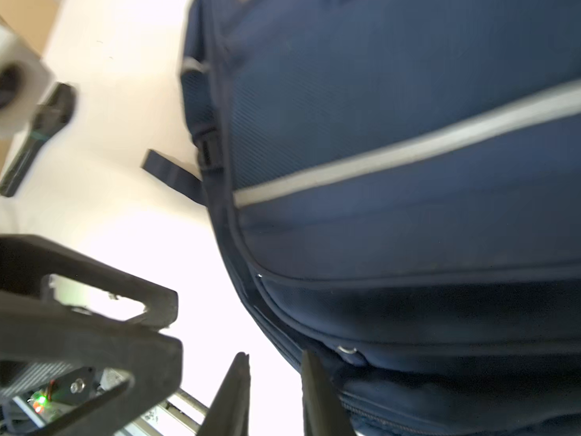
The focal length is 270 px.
farther one between the surface at <335, 223> and the surface at <179, 114> = the surface at <179, 114>
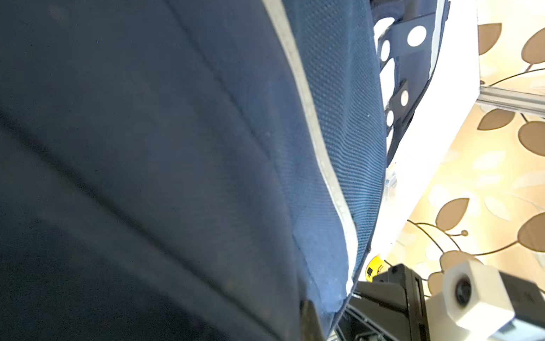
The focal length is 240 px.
farther one between the surface at <480, 202> and the surface at <395, 63> = the surface at <480, 202>
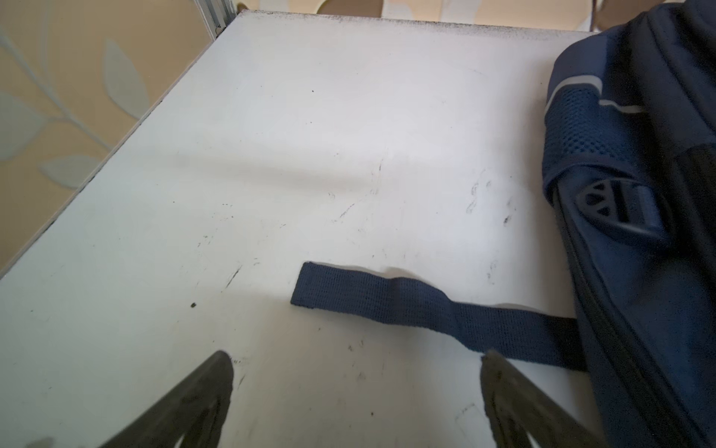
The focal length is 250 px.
farther one between the surface at <453, 337> and the surface at <411, 78> = the surface at <411, 78>
